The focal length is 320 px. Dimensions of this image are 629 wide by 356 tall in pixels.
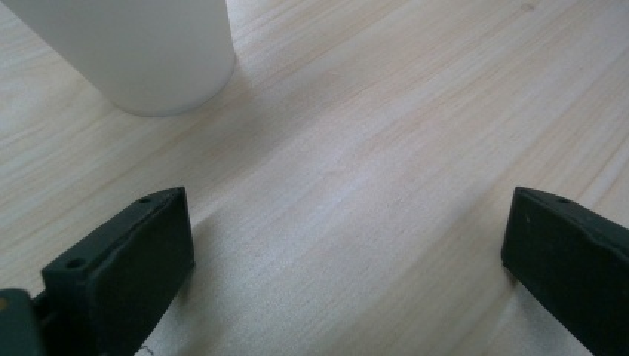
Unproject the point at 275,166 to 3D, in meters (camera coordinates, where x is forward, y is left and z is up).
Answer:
(0.115, 0.014, 0.004)

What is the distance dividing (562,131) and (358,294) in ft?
0.321

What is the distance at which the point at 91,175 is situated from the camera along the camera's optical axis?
11.4cm

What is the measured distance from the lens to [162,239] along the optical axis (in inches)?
2.94

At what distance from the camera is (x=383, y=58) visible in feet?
0.458

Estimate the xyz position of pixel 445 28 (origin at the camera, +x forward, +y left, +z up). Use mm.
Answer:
(147, -61, 69)

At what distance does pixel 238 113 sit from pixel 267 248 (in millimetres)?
56

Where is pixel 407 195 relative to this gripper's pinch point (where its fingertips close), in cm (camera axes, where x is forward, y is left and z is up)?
(-0.4, -2.1, 0.1)

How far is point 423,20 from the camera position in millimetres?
151

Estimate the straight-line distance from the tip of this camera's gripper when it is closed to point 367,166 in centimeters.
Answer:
1.4

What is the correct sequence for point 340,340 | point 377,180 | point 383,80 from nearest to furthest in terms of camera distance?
point 340,340
point 377,180
point 383,80

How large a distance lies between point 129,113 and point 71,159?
0.027 m

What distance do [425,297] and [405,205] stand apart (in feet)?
0.096

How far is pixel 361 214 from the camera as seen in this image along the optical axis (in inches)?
4.18

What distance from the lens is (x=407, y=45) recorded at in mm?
143

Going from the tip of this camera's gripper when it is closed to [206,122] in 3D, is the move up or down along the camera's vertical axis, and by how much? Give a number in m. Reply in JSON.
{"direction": "up", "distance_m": 0.028}

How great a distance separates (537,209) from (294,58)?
108 millimetres

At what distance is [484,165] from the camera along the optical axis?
0.113m

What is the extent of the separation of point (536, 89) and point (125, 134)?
0.164 m

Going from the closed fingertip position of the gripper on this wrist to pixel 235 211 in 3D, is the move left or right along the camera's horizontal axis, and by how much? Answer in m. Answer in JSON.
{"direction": "left", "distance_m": 0.037}

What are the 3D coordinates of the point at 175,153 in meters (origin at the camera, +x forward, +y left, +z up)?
(0.118, 0.051, 0.009)

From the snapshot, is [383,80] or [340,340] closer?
[340,340]

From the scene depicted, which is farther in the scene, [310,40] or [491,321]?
[310,40]

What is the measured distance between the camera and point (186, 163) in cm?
11.6

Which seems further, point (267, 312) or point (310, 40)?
point (310, 40)

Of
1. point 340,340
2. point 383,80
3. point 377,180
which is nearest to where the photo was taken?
point 340,340

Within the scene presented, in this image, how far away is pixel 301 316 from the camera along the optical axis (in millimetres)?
92
